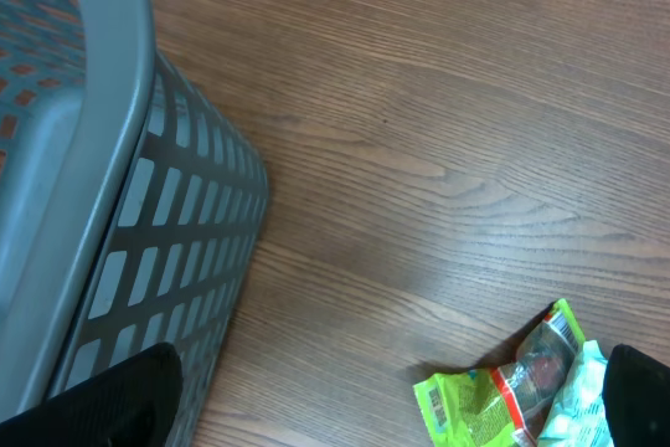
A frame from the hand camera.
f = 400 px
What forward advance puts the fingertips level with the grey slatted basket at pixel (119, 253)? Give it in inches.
Approx. 2 inches.
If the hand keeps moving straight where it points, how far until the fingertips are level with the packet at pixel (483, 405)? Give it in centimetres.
Looks like 16 centimetres.
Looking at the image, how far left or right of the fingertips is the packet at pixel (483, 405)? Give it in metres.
0.08 metres right, more or less.
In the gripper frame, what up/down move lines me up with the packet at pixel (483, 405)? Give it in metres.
Move 0.21 metres down.
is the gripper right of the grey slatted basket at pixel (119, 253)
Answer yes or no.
yes
